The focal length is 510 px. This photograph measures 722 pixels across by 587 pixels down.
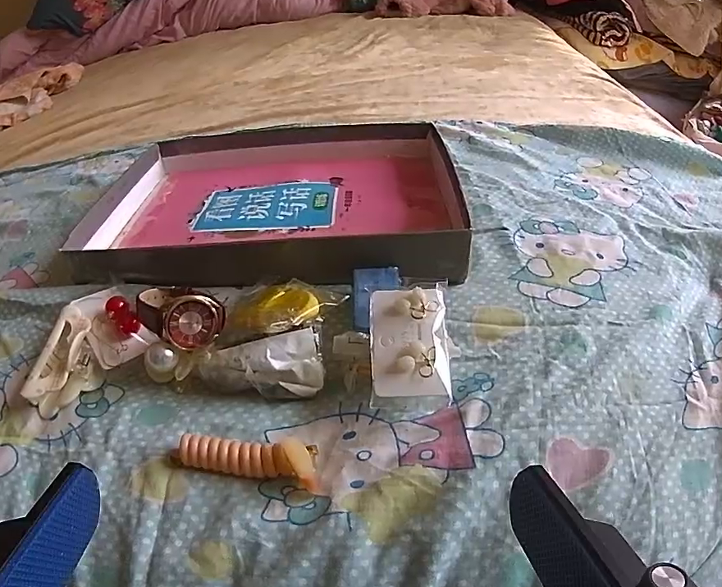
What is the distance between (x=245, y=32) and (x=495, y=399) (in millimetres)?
1415

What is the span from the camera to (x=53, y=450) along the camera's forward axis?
0.800 ft

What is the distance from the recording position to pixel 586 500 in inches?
8.23

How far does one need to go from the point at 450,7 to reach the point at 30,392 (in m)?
1.541

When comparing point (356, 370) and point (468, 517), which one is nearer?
point (468, 517)

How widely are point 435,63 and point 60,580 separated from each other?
94.8cm

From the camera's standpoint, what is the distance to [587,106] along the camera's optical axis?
26.64 inches

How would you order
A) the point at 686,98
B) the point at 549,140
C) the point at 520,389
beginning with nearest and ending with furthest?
the point at 520,389, the point at 549,140, the point at 686,98

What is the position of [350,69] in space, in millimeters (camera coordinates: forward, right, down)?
(824, -10, -393)

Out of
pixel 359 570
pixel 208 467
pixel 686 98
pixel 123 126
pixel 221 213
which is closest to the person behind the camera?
pixel 359 570

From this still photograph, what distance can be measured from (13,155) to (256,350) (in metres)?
0.718

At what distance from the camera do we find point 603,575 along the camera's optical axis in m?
0.070

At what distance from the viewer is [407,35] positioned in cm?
109.0

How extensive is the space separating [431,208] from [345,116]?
0.280m

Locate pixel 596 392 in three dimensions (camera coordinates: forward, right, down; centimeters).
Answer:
(25.4, 13.1, 5.2)

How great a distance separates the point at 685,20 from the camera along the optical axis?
1.228 metres

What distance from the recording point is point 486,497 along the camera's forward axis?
0.214 m

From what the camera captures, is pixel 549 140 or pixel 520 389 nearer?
pixel 520 389

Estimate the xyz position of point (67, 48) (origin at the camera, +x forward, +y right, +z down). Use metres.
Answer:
(1.259, -0.894, -0.802)

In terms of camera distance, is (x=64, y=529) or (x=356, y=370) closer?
(x=64, y=529)

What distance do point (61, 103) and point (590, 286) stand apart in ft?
3.626

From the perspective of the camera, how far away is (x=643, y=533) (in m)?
0.190

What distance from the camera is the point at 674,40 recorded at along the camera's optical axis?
129.3cm
